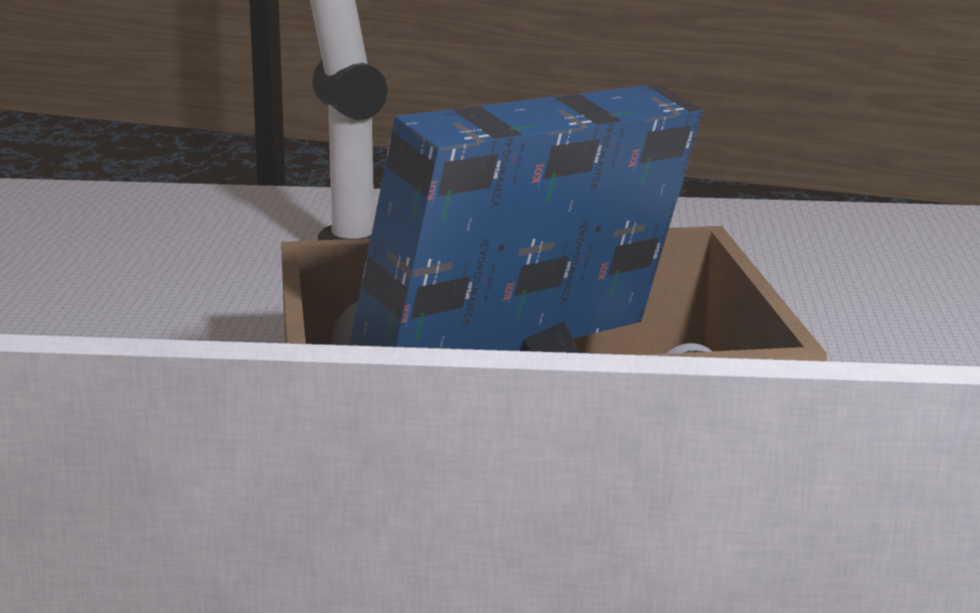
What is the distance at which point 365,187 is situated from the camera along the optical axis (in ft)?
5.72

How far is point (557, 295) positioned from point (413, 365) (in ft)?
1.94

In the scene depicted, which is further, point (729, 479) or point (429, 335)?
point (429, 335)

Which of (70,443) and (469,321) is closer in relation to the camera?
(70,443)

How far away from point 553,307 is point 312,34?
3.34 m

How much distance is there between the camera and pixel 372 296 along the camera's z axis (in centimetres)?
126.6

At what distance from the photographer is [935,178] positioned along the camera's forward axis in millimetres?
4190

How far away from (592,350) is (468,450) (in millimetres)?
781

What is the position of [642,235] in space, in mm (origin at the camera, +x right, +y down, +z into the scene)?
(125, -58, 1381)

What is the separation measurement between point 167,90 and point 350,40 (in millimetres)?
3203

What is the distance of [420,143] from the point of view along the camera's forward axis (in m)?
1.19

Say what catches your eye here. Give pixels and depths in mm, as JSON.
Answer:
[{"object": "box", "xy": [523, 218], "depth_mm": 1273}]

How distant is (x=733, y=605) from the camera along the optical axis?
2.623 ft

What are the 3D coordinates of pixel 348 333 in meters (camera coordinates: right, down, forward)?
(-0.116, 0.022, 1.378)

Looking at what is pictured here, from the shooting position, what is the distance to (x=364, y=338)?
4.211ft

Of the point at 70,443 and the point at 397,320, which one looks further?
the point at 397,320

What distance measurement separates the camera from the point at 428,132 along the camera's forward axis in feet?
3.91

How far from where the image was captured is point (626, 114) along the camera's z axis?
1.30 m
